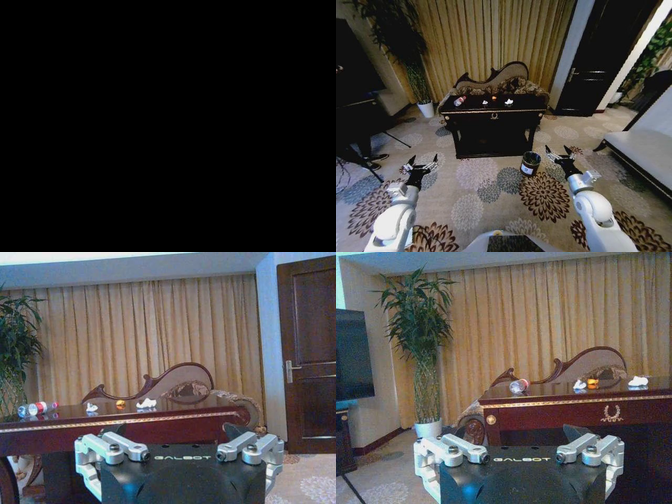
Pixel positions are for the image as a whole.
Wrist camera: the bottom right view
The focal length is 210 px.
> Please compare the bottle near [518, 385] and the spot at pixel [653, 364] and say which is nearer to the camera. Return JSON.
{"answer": "bottle near [518, 385]"}
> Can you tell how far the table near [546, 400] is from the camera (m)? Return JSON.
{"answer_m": 0.93}
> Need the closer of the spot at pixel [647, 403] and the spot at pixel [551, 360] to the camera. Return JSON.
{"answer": "spot at pixel [647, 403]"}
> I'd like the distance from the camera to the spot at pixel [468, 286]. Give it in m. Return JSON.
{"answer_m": 3.01}
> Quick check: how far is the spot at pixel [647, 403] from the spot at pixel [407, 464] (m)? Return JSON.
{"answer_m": 2.20}
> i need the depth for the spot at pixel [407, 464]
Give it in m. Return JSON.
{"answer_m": 2.15}
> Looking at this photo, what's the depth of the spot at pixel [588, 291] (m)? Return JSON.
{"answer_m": 2.94}
